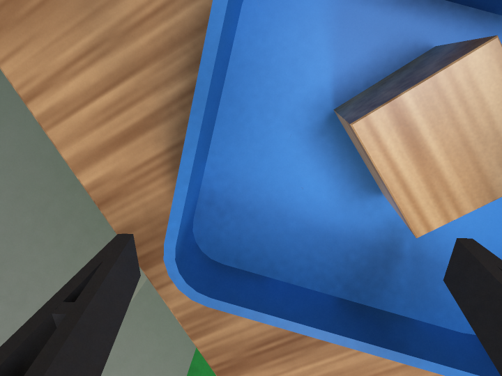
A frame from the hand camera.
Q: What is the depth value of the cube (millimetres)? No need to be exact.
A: 81 mm
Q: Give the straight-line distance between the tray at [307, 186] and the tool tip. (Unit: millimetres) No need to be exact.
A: 32 mm
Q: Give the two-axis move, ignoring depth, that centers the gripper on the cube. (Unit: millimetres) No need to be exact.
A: right: 30 mm, up: 37 mm
